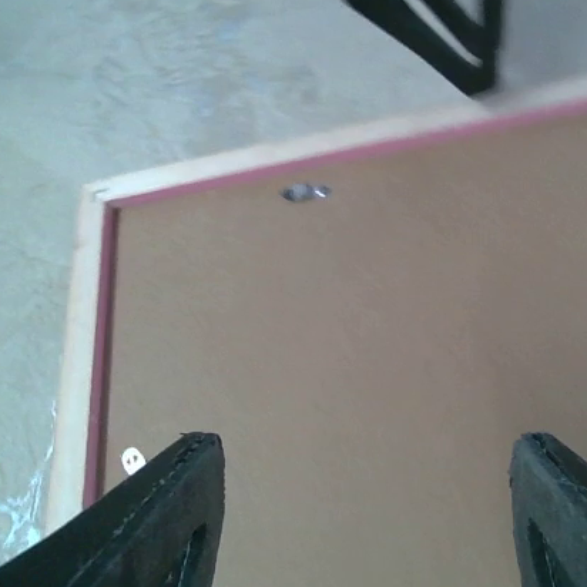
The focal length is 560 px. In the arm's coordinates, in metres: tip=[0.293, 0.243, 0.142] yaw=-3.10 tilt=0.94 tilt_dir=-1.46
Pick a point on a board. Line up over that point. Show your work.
Board: at (378, 361)
Going straight down, the gripper lands at: (400, 519)
Gap right in the image ≈ -0.008 m
Gap up in the image ≈ 0.064 m
Image right, in the arm's axes = (cos(yaw), sin(yaw)) = (cos(-3.10), sin(-3.10)) = (-0.999, -0.042)
Image up, in the arm's axes = (-sin(yaw), cos(yaw)) = (0.042, -0.999)
Move = gap right × image right + gap up × image up = -0.008 × (-0.999, -0.042) + 0.064 × (0.042, -0.999) = (0.011, -0.064) m
Goal = tip + move = (0.293, 0.243) + (0.011, -0.064) = (0.304, 0.179) m
Length of the move = √(0.011² + (-0.064)²) = 0.065 m
Lined up to begin with (within 0.02 m)? 0.065 ≥ 0.02, so no
